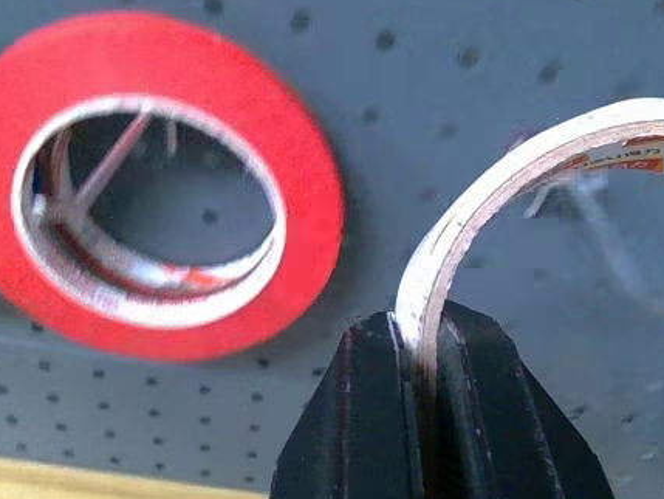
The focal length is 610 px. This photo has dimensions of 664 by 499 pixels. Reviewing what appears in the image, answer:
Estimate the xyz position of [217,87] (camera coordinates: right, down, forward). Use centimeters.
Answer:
(-3.3, -4.6, 18.0)

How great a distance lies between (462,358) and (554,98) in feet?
0.49

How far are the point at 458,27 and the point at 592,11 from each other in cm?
3.9

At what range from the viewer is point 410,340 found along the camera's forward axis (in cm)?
8.0

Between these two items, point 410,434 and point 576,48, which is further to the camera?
point 576,48

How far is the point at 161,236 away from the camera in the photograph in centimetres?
22.6

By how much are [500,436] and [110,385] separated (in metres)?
0.28

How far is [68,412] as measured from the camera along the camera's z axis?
322 mm

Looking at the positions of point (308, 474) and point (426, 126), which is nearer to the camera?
point (308, 474)

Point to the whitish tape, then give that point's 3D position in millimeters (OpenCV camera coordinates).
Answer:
(609,155), at (39, -13, 85)

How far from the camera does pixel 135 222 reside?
0.732ft

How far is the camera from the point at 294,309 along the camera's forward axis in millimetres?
227

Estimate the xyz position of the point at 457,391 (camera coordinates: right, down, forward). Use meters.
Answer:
(0.015, 0.017, 0.071)

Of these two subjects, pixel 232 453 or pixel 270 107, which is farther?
pixel 232 453

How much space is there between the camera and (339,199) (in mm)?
200

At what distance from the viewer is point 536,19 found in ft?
0.60

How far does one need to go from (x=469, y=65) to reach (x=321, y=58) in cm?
4.6

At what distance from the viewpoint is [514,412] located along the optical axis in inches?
2.62
